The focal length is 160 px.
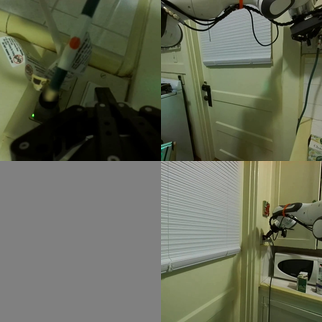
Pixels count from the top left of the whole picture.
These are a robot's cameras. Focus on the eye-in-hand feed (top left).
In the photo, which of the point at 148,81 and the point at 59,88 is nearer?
the point at 59,88

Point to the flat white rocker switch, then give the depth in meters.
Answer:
(89, 94), 0.191 meters

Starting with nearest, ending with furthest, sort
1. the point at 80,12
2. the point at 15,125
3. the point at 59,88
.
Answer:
the point at 59,88
the point at 15,125
the point at 80,12

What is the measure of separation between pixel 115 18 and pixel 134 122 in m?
0.172

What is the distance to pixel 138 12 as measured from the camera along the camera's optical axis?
0.803ft

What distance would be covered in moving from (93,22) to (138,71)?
0.087 metres

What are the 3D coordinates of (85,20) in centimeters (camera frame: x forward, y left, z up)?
(10.8, -0.4, 4.0)

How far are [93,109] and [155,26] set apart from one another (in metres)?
0.183

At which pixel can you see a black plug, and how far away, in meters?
(46,108), 0.133 meters

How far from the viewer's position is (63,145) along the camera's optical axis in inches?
4.21

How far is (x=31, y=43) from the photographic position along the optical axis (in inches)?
8.38

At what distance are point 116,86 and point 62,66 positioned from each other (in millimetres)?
109

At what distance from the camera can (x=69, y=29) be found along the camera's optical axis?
20.9 cm

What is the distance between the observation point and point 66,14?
0.717ft

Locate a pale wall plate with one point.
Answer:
[111,84]

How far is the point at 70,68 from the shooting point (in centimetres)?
11.5

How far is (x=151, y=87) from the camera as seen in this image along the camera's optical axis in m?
0.205

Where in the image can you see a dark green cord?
(57,78)

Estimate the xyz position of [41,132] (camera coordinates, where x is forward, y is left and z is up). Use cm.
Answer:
(9.4, 2.3, -3.0)

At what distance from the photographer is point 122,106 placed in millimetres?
129

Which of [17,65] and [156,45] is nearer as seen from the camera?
[17,65]
